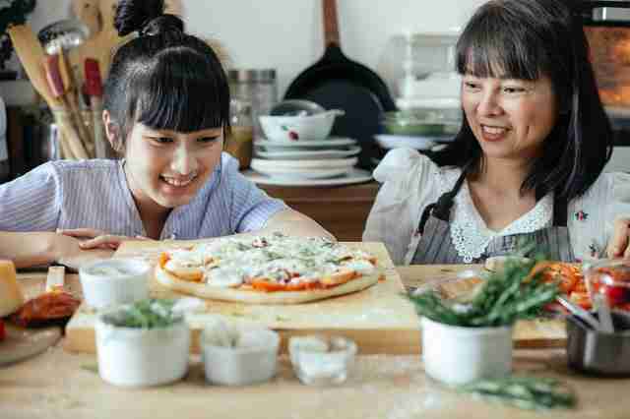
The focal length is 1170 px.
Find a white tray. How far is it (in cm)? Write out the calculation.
Pixel: (310, 182)
Opposite edges: (247, 178), (371, 178)
Size in the image = 371 - 247 = 124 px
Actual size ≈ 25.6 cm
Depth = focal length × actual size / size in the image = 1170 × 25.6 / 124 = 241.5 cm
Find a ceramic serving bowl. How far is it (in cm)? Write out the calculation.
Pixel: (142, 353)
Opposite edges: (96, 351), (188, 355)
Size in the image = √((188 - 96)² + (355 - 351)²) = 92 px
Actual size ≈ 10.3 cm
Depth = focal length × actual size / size in the image = 1170 × 10.3 / 92 = 131.0 cm
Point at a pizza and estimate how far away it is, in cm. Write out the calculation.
Pixel: (268, 269)
Opposite edges: (156, 269), (376, 269)
Size in the image = 376 - 156 = 220 px
Actual size ≈ 28.9 cm
Depth = focal length × actual size / size in the image = 1170 × 28.9 / 220 = 153.7 cm
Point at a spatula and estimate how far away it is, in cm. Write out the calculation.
Pixel: (63, 106)
Opposite edges: (47, 56), (79, 157)
Size in the image = √((79 - 47)² + (157 - 56)²) = 106 px
Actual size ≈ 20.4 cm
Depth = focal length × actual size / size in the image = 1170 × 20.4 / 106 = 225.2 cm
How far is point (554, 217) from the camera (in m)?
1.941
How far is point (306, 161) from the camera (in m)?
2.341
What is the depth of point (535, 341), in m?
1.416
